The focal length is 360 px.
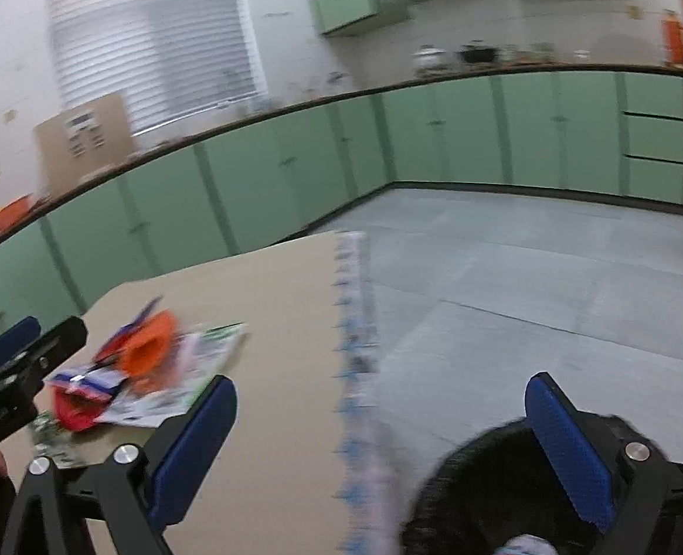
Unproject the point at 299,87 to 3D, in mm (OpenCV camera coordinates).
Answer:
(-364, -1486, 2539)

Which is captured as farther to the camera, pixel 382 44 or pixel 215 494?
pixel 382 44

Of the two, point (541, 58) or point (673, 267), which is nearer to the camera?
point (673, 267)

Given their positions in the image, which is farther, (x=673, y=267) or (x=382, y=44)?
(x=382, y=44)

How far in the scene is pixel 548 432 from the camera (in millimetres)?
83

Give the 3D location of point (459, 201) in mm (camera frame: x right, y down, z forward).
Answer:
(721, -470, 2096)

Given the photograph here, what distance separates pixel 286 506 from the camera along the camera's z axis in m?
0.196

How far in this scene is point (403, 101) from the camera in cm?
224.8

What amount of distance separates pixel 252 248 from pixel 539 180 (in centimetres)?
171.7

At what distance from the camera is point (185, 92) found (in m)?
2.000

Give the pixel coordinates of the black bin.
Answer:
(439, 513)

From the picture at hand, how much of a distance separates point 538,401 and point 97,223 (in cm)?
179.6

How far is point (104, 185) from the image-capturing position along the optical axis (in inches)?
54.15

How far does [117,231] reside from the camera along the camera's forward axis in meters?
1.468

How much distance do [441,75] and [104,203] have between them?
6.833ft

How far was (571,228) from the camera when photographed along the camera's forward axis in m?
1.449

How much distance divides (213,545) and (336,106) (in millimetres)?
2390

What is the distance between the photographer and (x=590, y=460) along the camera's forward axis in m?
0.060

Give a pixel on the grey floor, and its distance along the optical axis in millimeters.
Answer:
[585, 297], 1010 millimeters
